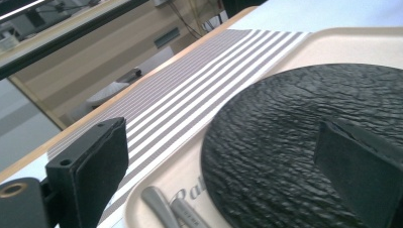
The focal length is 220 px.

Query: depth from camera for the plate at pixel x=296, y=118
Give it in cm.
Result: 21.3 centimeters
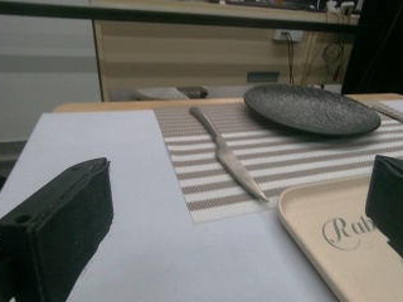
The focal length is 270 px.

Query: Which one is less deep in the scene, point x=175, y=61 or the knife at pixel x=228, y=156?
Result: the knife at pixel x=228, y=156
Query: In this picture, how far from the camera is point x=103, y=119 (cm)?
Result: 38.0 centimeters
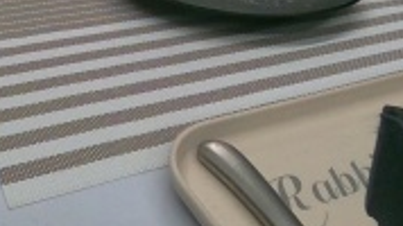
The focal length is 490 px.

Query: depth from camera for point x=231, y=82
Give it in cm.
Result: 30.3 centimeters
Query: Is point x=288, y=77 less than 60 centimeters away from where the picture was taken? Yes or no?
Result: yes
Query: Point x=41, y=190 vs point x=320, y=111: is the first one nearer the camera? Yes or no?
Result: yes
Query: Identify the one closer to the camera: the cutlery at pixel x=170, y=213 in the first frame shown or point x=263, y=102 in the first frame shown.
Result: the cutlery at pixel x=170, y=213 in the first frame shown
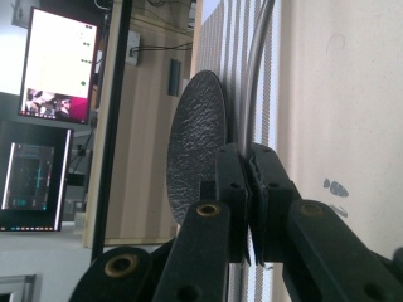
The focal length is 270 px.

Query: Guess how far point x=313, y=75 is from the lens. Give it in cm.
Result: 19.8 centimeters
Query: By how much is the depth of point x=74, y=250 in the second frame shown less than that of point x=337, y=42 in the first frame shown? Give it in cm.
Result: 24.5 centimeters
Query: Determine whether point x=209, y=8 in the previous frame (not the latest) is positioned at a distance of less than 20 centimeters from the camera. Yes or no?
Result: no
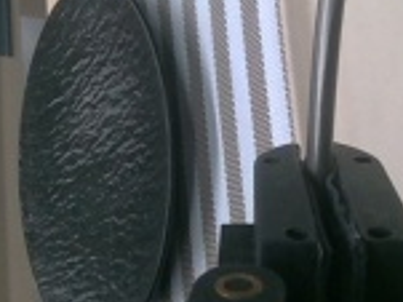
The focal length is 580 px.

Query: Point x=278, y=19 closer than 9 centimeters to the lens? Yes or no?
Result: no
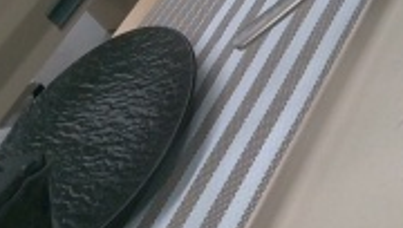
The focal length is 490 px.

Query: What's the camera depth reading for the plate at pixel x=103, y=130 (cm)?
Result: 35.1 centimeters
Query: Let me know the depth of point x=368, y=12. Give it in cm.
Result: 26.0 centimeters
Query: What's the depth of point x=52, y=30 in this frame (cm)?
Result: 146.5 centimeters
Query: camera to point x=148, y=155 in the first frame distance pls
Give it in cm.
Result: 27.3 centimeters
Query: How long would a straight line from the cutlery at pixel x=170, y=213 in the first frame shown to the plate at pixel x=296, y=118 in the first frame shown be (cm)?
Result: 14.7 centimeters
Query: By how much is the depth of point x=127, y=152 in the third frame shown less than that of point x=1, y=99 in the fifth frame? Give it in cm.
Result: 119.5 centimeters
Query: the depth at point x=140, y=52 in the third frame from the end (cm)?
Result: 147.1 centimeters
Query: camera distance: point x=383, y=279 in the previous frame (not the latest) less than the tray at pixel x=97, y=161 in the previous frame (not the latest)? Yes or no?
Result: yes
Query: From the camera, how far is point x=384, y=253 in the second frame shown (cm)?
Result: 20.1 centimeters
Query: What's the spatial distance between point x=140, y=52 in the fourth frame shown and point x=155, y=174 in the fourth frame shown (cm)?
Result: 65.8 centimeters
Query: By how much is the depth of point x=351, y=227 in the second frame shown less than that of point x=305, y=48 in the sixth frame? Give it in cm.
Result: 6.8 centimeters
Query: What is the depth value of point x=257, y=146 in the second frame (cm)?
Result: 34.0 centimeters
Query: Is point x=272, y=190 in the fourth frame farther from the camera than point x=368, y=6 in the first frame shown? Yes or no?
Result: no
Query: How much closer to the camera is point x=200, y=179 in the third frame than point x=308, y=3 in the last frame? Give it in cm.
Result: 9.7 centimeters
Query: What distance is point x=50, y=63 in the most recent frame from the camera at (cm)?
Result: 196.8 centimeters
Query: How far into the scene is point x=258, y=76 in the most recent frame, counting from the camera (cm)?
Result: 30.1 centimeters
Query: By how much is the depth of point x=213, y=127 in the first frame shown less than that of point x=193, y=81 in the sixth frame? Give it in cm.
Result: 6.4 centimeters
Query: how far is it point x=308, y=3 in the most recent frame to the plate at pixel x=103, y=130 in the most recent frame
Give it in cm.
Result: 16.6 centimeters
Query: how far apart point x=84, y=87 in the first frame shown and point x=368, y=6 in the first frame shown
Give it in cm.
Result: 137.1 centimeters
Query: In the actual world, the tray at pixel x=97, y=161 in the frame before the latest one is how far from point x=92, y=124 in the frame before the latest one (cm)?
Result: 2.4 centimeters
